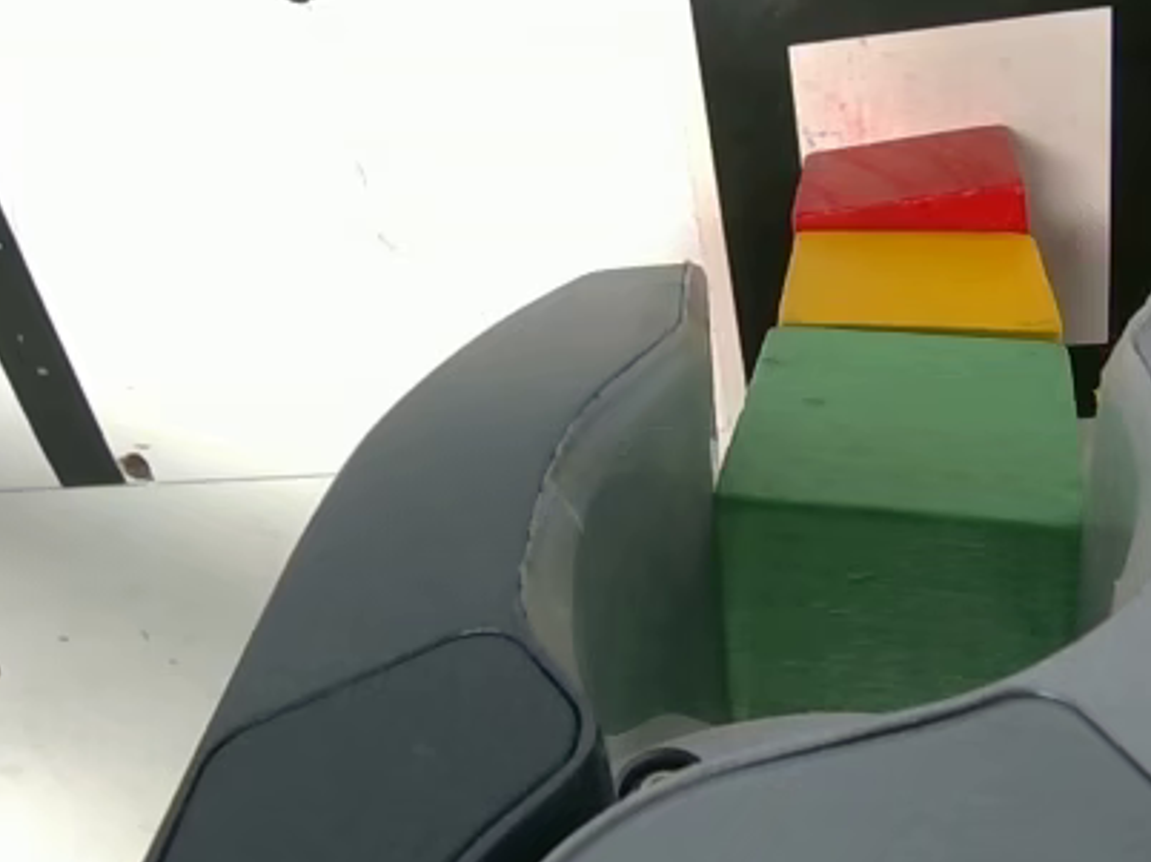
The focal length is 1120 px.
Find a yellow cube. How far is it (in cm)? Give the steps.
Pixel: (854, 279)
Edges: (790, 273), (1050, 287)
Apparent size = √((1050 - 790)² + (287 - 273)²) = 260 px
Actual size ≈ 4.0 cm
Depth = focal length · actual size / apparent size = 1120 · 4.0 / 260 = 17.2 cm
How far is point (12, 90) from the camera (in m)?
0.25
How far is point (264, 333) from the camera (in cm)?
26.7
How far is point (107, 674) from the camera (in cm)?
33.0
